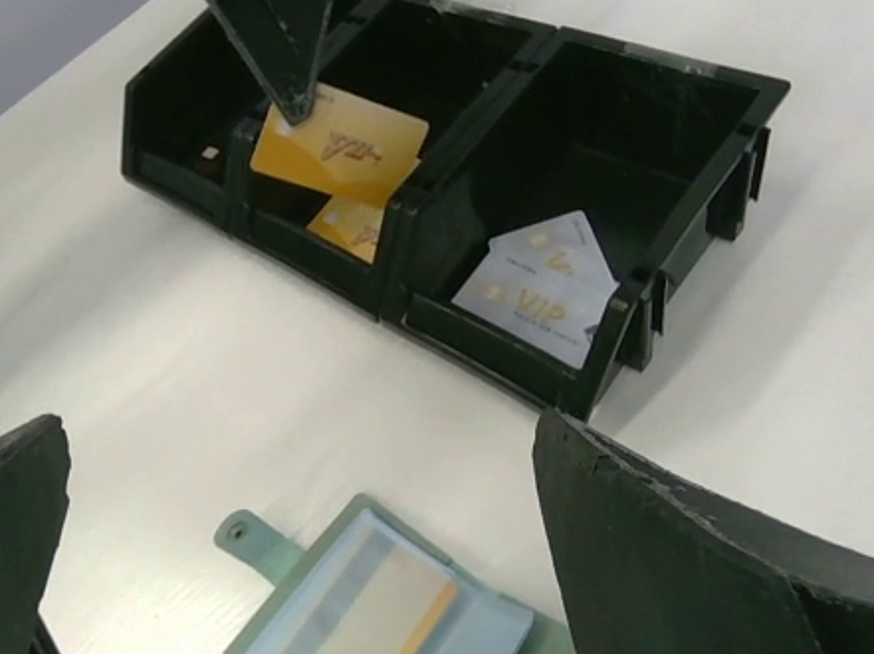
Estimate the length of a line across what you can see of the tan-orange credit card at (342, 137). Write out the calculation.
Real size ≈ 5.3 cm
Edge pixels: (324, 194), (357, 96)
Apparent size = √((357 − 324)² + (194 − 96)²) = 103 px
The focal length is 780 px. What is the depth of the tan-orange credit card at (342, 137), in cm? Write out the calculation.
Depth = focal length × real size ÷ apparent size = 780 × 5.3 ÷ 103 = 40.1 cm
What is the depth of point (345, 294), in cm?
42.4
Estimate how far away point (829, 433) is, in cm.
33.7
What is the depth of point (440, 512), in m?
0.373
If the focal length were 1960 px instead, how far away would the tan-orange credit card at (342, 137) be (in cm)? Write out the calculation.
Depth = focal length × real size ÷ apparent size = 1960 × 5.3 ÷ 103 = 100.9 cm
